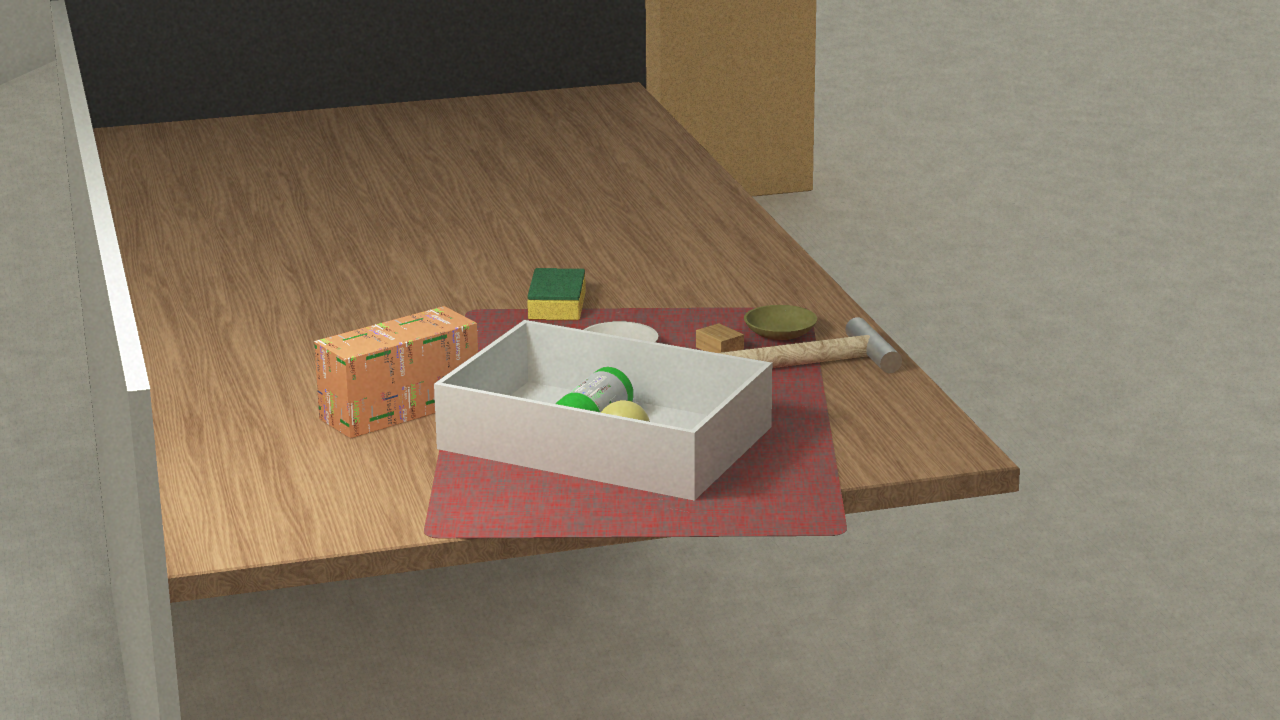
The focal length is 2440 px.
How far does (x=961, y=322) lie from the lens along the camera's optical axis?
498.2cm

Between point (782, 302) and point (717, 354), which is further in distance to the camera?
point (782, 302)

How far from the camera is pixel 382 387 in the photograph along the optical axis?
8.592 feet

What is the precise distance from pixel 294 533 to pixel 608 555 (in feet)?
5.45

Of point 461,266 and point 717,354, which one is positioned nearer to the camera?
point 717,354

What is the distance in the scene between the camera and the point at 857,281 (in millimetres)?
5205

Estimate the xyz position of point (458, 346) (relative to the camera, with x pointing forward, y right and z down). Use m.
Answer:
(2.665, -0.198, -0.015)

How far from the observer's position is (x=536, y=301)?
2.92 meters

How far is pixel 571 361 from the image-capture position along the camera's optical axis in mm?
2709

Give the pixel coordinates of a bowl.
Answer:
(780, 321)

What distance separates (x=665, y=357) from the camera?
2653 millimetres

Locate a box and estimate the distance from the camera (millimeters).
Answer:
(389, 369), 2617 millimeters

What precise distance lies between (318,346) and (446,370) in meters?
0.14

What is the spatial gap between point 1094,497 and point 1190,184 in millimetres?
1771

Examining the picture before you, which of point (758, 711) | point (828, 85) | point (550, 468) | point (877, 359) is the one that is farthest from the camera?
point (828, 85)

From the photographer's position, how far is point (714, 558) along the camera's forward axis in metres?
4.02

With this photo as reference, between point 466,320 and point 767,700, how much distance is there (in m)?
1.14

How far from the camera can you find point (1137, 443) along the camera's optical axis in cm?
442.7

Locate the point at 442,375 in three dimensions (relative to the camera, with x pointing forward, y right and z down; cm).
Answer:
(266.4, -21.6, 1.7)
